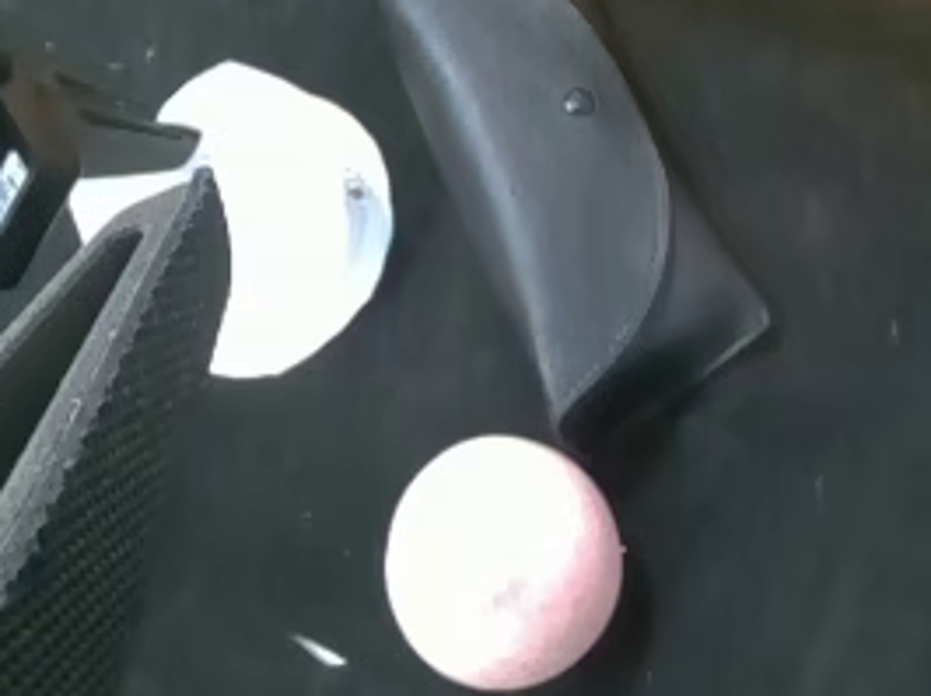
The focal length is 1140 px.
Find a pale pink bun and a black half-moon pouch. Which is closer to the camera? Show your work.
Pale pink bun: at (505, 561), depth: about 30.5 cm
Black half-moon pouch: at (547, 162), depth: about 34.0 cm
Depths: 30.5 < 34.0
Closer to the camera: pale pink bun
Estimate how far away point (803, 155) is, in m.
0.351
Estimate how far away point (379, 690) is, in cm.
34.9
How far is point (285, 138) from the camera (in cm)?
38.0
